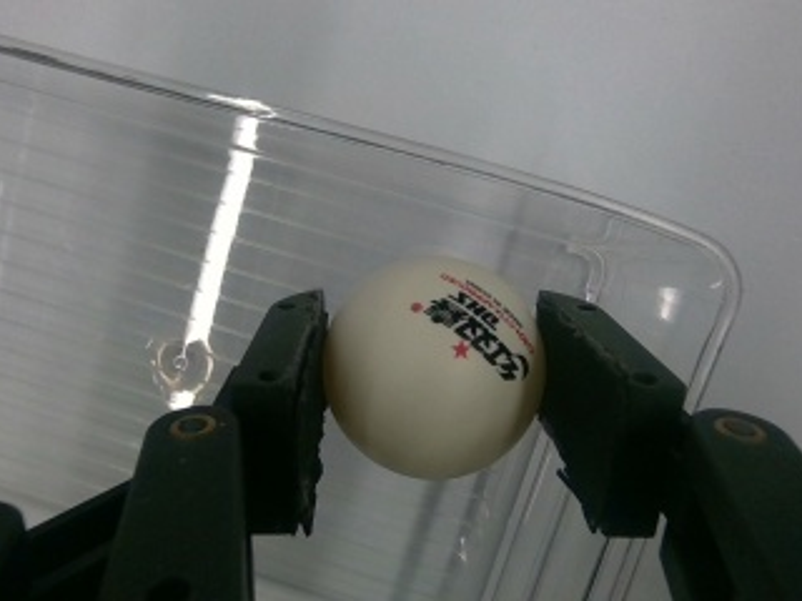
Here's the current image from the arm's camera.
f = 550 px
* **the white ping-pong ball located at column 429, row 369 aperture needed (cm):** 3.3
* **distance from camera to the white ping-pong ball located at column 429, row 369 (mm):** 72
